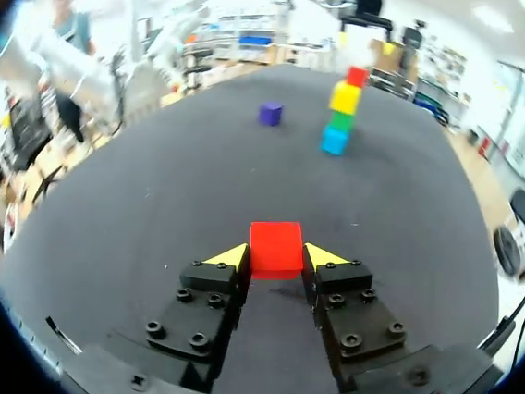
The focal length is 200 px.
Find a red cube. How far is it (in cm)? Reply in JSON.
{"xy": [275, 241], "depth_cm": 10.7}
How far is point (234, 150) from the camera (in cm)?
25.6
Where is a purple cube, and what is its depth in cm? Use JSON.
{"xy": [270, 112], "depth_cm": 29.6}
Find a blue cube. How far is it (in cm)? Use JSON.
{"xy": [334, 144], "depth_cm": 26.6}
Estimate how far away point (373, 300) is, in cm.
5.6
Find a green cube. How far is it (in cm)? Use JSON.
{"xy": [342, 122], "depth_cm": 25.6}
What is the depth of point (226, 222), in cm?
17.4
